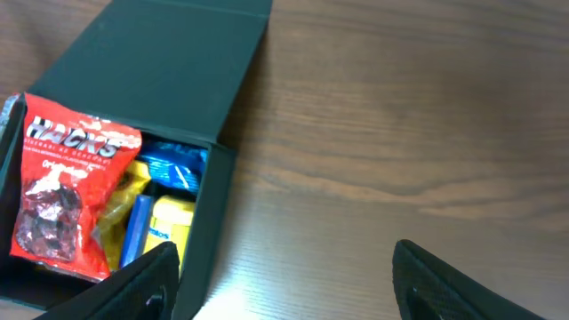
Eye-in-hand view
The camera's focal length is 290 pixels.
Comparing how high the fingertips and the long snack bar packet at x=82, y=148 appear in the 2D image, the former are lower.
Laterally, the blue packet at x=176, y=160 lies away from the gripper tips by 10.9 centimeters left.
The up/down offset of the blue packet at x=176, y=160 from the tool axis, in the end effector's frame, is 5.4 centimeters down.
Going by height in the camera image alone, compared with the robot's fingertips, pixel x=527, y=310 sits lower.
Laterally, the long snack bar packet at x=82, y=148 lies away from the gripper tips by 18.8 centimeters left.
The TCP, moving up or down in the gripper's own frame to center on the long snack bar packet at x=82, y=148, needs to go 3.1 centimeters down.
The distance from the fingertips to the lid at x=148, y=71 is 27.1 centimeters.
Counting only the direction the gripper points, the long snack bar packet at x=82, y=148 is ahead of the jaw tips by 17.5 centimeters.
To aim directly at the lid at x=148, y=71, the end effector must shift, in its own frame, up.
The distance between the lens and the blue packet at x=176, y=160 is 29.6 centimeters.
